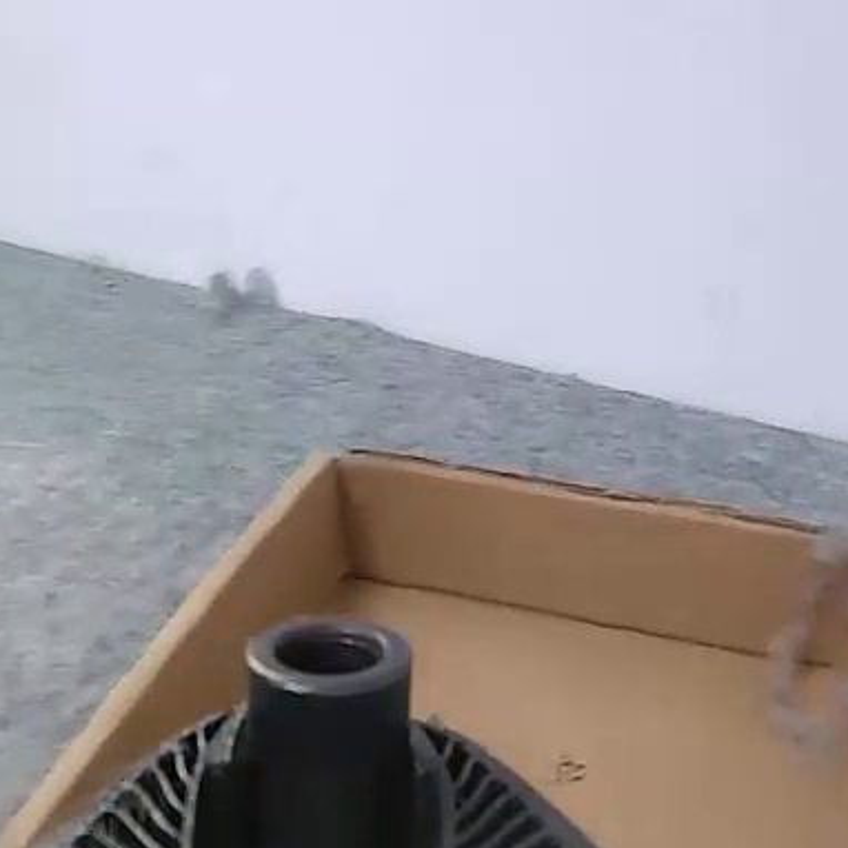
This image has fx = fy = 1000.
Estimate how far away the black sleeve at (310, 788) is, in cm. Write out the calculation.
Real span ≈ 1.9 cm
Edges: (249, 788), (416, 788)
Span in pixels = 416 − 249 = 167 px
Distance = focal length × real span ÷ span in pixels = 1000 × 1.9 ÷ 167 = 11.4 cm
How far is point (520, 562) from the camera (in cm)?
31.1
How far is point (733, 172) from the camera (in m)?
0.393
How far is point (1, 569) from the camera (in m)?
0.326
